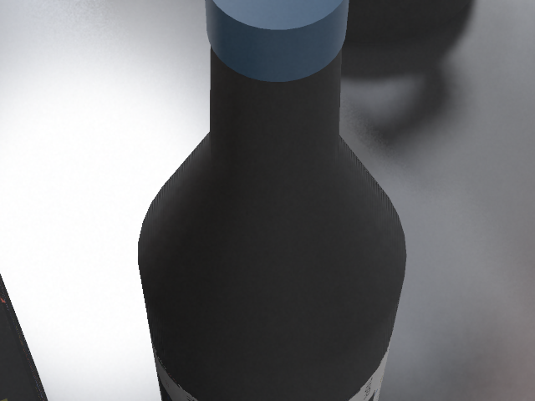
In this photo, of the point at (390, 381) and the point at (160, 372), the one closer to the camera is the point at (160, 372).
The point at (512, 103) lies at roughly 23.8 in from the camera.
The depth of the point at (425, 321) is 21.3 in.
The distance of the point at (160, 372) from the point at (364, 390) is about 2.5 in.
